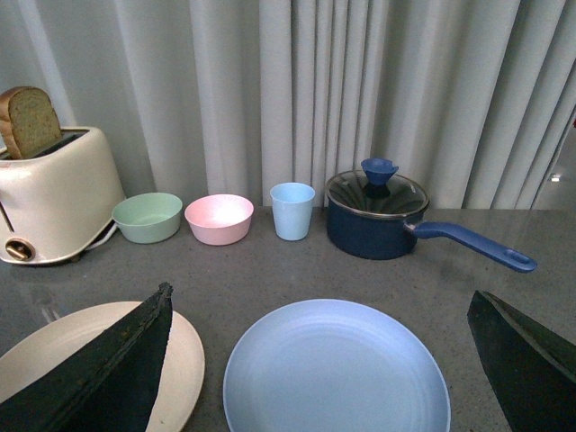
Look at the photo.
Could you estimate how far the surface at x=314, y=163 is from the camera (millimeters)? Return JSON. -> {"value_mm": 677}
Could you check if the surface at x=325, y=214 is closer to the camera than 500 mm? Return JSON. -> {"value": false}
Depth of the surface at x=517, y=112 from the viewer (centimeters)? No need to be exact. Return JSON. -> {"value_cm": 61}
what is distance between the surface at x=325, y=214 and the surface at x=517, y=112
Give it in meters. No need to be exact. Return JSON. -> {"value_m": 0.38}
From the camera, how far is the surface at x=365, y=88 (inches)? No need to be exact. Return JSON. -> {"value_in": 24}
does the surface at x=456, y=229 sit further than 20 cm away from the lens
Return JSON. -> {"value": true}
